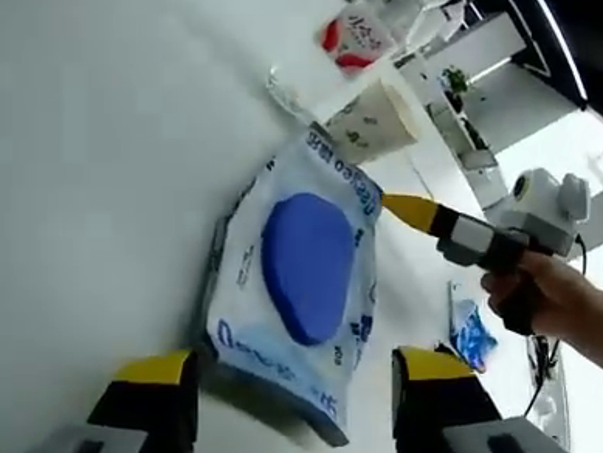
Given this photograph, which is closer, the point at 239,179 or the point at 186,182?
the point at 186,182

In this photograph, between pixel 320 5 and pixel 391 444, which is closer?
pixel 391 444

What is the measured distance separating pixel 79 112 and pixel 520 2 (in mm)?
5968

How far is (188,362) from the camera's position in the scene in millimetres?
98

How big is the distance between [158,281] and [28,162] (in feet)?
0.263

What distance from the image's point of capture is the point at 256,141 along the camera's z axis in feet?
0.740

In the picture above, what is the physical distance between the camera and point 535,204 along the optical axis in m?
0.223

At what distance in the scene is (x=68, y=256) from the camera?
0.345ft

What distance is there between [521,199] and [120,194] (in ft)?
0.978

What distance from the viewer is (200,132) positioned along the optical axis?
0.617 feet

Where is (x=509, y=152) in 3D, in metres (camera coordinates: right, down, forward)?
(2.960, -1.001, 3.879)

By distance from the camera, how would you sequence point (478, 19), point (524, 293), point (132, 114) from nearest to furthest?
point (132, 114), point (524, 293), point (478, 19)

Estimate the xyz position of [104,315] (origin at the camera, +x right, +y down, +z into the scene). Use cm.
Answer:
(-7.7, 3.6, 10.9)

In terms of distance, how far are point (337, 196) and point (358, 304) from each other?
8.5cm

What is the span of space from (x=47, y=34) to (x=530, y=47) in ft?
21.605

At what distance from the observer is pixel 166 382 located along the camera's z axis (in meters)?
0.085

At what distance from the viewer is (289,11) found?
0.416 m

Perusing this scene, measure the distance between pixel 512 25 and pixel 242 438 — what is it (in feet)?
21.430

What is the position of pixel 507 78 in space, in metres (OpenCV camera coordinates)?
(4.042, -2.805, 4.944)

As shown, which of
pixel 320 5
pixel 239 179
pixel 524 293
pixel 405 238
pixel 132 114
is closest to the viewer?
pixel 132 114

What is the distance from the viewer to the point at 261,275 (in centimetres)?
17.0

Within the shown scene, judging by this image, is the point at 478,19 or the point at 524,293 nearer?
the point at 524,293

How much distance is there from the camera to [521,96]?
14.270 feet
